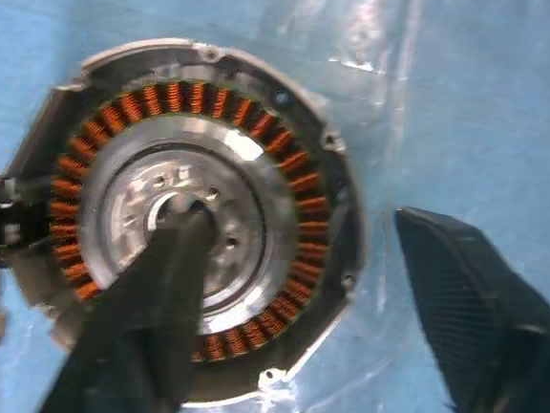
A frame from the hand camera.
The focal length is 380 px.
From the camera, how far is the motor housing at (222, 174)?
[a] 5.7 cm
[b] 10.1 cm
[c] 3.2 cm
[b] 10.1 cm
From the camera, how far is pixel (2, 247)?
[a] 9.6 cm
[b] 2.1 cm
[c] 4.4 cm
[a] 9.6 cm
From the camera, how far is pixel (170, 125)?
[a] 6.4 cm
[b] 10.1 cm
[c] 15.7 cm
[b] 10.1 cm
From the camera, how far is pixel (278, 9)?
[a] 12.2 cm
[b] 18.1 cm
[a] 12.2 cm
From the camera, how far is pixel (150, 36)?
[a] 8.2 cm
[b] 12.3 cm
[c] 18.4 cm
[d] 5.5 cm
[b] 12.3 cm
